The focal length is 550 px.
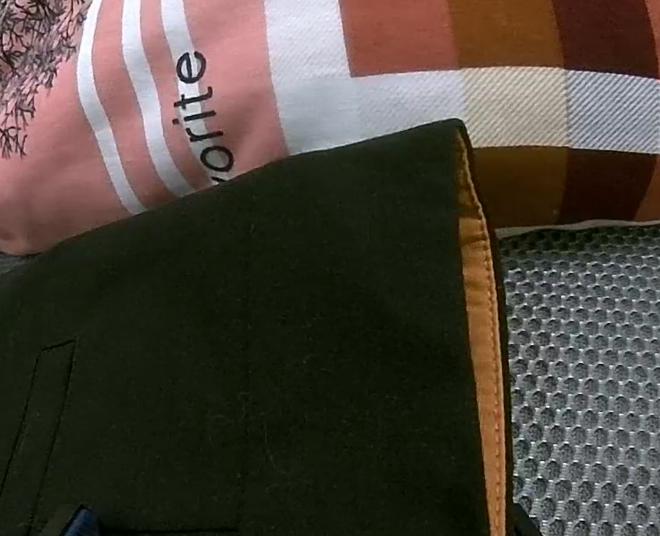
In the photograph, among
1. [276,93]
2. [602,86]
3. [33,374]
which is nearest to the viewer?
[33,374]

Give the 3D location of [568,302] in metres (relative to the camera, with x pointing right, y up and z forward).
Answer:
(0.084, -0.010, 0.183)

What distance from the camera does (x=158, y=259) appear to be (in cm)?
15.3

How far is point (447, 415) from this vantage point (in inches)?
3.84

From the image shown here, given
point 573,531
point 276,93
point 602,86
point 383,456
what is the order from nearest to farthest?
1. point 383,456
2. point 573,531
3. point 602,86
4. point 276,93

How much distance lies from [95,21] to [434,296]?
8.69 inches

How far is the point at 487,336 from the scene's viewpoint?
104mm

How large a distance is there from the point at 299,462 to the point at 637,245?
16.7 cm

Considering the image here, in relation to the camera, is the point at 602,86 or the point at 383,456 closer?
the point at 383,456

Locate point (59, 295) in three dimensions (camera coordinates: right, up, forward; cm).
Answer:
(-8.8, -0.7, 16.5)

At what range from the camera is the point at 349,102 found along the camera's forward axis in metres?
0.21

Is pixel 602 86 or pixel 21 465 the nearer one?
pixel 21 465

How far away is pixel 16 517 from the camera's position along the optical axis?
11.7cm

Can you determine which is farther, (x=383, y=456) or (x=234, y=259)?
(x=234, y=259)

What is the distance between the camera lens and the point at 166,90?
222mm

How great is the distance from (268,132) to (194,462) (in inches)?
5.70

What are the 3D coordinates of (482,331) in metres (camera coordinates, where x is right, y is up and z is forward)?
(0.030, -0.012, 0.105)

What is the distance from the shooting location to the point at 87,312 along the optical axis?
0.15 metres

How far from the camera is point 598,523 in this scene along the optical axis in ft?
0.40

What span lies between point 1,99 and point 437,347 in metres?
0.29

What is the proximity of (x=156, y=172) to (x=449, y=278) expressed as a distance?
0.560 ft

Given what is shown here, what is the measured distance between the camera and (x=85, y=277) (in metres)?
0.16

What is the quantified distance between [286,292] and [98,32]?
0.19 metres
